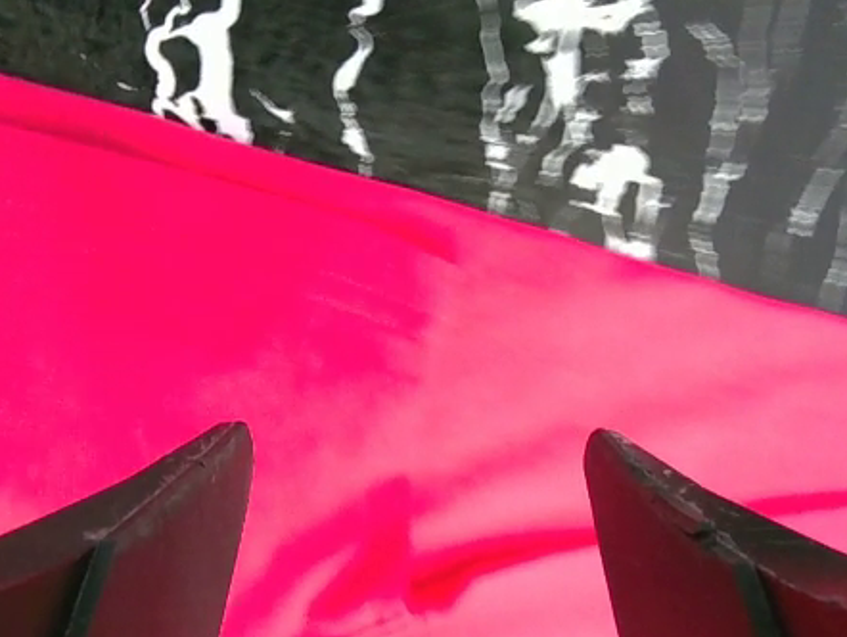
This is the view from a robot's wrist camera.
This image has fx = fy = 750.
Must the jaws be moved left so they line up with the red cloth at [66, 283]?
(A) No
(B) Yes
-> B
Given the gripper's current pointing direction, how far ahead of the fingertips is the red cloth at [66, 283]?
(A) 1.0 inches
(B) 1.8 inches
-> B
